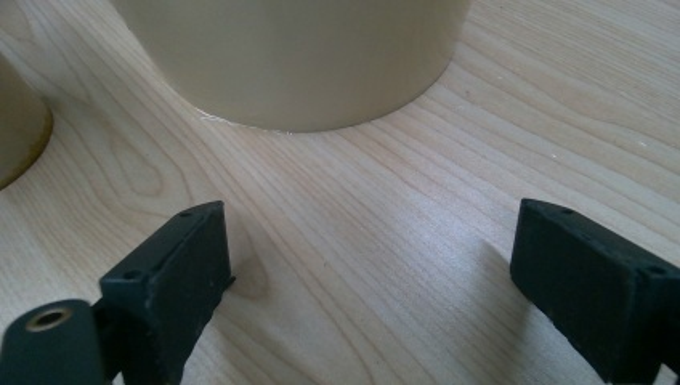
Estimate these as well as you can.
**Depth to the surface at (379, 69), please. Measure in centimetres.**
10.7

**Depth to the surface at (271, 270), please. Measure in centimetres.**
10.1

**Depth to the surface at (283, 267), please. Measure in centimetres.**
10.1

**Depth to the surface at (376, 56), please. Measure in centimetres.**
10.2

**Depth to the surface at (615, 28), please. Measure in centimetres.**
15.2

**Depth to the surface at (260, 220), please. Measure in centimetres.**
10.8

